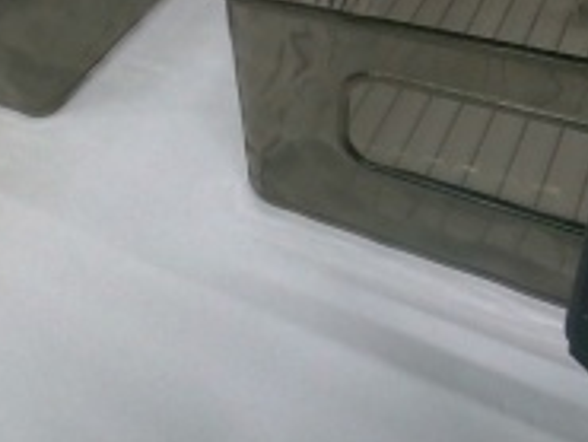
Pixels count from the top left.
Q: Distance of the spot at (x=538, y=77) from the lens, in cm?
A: 15 cm
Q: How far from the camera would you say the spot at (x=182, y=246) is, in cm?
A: 21 cm
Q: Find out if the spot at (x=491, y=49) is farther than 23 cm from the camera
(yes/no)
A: No
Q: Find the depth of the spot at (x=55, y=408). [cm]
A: 18 cm
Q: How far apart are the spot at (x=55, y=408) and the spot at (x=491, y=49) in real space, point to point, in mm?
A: 137 mm
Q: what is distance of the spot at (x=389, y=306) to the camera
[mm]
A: 197 mm
